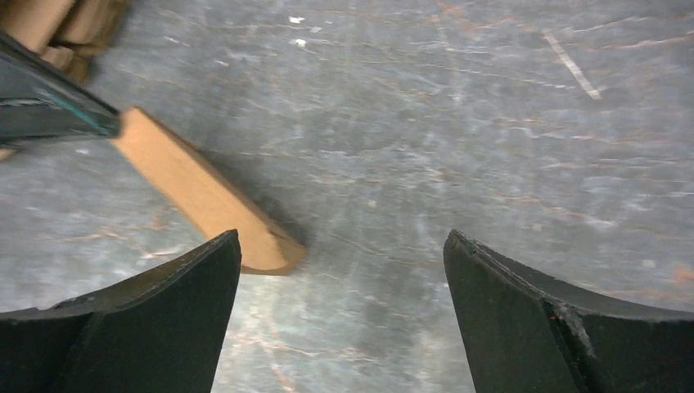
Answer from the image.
<question>What about the narrow cardboard strip at pixel [164, 159], within 0.06 meters of the jaw tips? (yes/no)</question>
<answer>No</answer>
